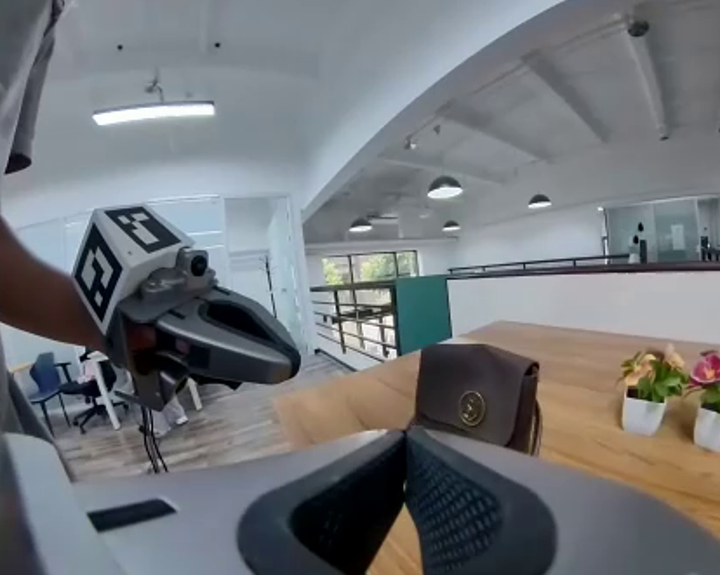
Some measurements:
When the backpack at column 477, row 393 and pixel column 501, row 96 are compared by distance to the camera, the closer is the backpack at column 477, row 393.
For pixel column 503, row 483 versus pixel column 270, row 224, the deeper object is pixel column 270, row 224.
For pixel column 319, row 233 versus pixel column 340, row 153, the deeper object is pixel column 319, row 233.
Of the two, pixel column 421, row 343 and pixel column 613, row 117, the farther is pixel column 613, row 117.
